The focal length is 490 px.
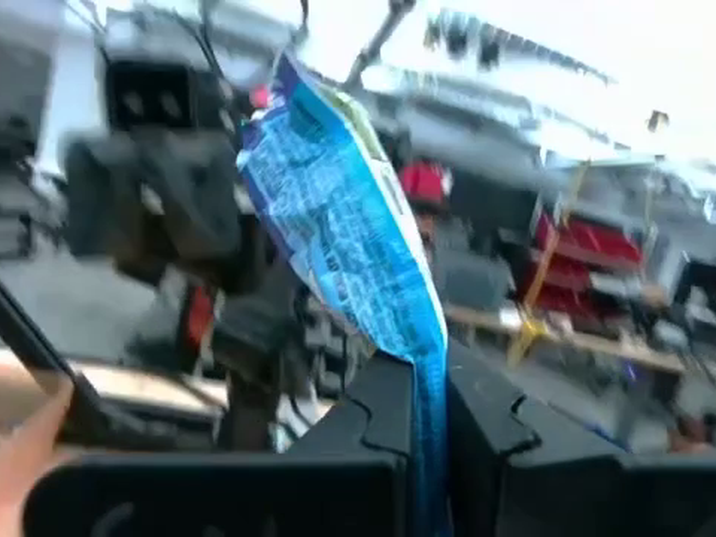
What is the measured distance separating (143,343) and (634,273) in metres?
4.158

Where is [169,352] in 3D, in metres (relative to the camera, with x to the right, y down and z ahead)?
(-0.970, 0.434, 2.504)

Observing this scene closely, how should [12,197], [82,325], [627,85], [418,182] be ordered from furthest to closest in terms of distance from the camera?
[627,85] > [82,325] > [418,182] > [12,197]

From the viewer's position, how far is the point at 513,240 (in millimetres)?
4394

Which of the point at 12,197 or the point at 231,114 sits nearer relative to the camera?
the point at 12,197

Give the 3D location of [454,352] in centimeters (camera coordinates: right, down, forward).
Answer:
(1.9, 1.6, 9.3)

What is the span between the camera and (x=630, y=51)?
3791 mm

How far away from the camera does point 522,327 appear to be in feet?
7.259

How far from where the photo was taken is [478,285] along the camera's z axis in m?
2.173

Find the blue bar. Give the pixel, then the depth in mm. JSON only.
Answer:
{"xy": [422, 358], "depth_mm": 89}

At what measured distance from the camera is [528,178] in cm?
449.4

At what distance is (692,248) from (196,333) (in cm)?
458.5

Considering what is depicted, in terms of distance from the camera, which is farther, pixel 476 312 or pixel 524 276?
pixel 524 276

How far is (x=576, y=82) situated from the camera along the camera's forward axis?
414.5 centimetres

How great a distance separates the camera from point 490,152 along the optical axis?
449.9 centimetres

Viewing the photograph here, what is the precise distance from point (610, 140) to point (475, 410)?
5.092m

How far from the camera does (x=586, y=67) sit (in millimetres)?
4021

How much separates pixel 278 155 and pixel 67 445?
45.2 cm
